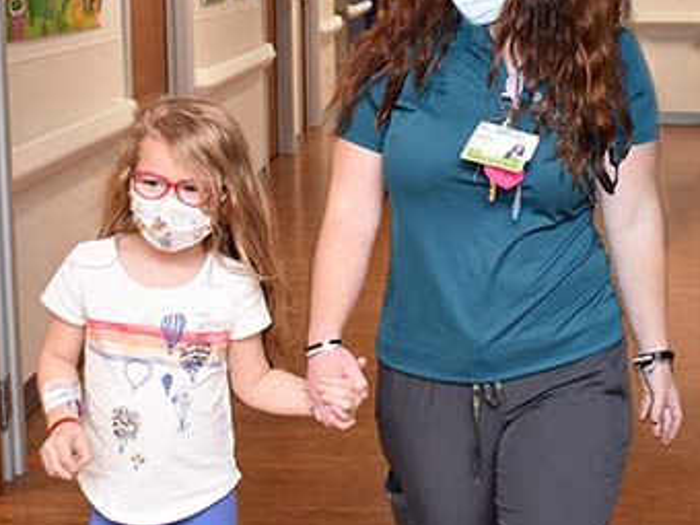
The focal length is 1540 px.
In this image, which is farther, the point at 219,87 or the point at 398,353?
the point at 219,87

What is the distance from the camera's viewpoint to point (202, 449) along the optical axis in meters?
2.24

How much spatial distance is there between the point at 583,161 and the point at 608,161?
10 cm

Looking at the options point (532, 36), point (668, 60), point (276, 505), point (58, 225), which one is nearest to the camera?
point (532, 36)

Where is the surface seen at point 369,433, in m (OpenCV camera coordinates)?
(0.06, 0.51, 4.65)

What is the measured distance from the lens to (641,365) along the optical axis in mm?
2358

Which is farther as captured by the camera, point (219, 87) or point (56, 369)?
point (219, 87)

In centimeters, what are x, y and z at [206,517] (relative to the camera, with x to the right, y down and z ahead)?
(-21, 37, 226)

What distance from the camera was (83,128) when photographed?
5.20 metres

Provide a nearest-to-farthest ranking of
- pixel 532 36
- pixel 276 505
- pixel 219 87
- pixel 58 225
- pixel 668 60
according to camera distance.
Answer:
pixel 532 36, pixel 276 505, pixel 58 225, pixel 219 87, pixel 668 60

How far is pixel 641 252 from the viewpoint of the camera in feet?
7.49

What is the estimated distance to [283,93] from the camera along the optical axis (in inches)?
435

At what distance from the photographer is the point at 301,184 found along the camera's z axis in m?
9.59

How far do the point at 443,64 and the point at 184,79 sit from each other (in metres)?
5.25

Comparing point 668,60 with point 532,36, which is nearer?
point 532,36

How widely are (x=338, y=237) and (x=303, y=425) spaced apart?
2482 millimetres

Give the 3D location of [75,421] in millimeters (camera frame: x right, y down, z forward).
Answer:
(-392, 226, 2203)

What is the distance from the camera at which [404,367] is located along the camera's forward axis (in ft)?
7.32

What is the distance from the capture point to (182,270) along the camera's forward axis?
2.25 metres

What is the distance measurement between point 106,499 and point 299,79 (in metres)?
9.77

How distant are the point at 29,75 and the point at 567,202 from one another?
9.58 ft

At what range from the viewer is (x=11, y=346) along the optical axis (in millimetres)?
4047

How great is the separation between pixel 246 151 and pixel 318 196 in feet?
22.5
